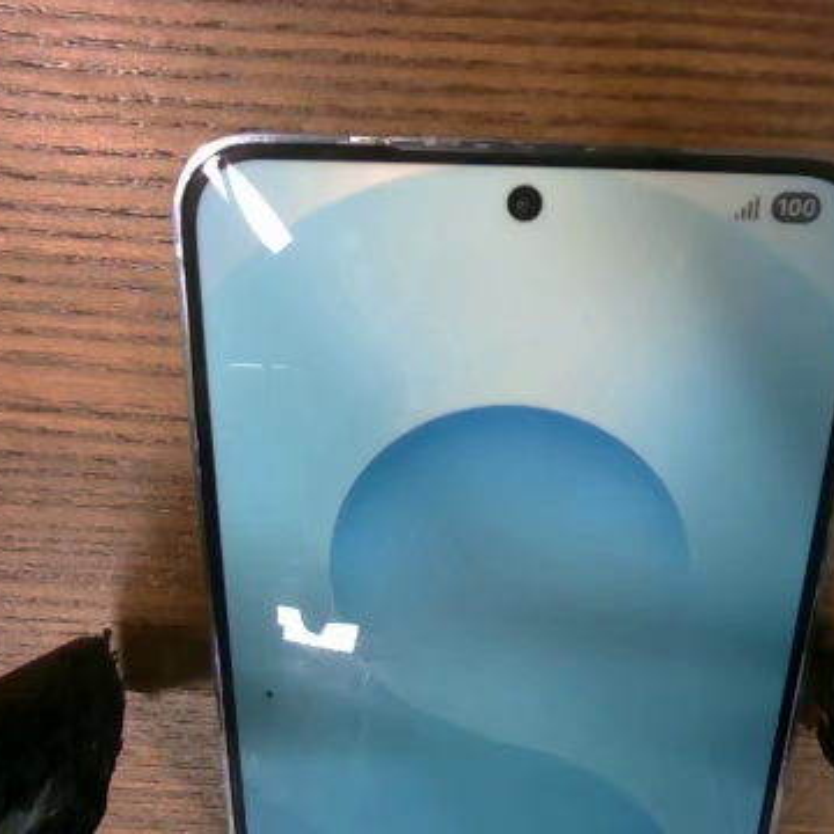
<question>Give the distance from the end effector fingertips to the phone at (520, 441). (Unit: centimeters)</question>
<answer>3.4cm</answer>
